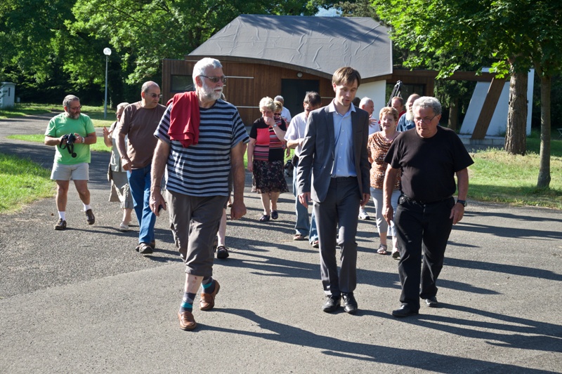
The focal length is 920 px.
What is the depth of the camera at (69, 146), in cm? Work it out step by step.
Opposite edges: (72, 133), (72, 157)
Real span ≈ 28.3 cm
Apparent span = 157 - 133 = 24 px
Distance = focal length * real span / apparent span = 920 * 28.3 / 24 = 1084.8 cm
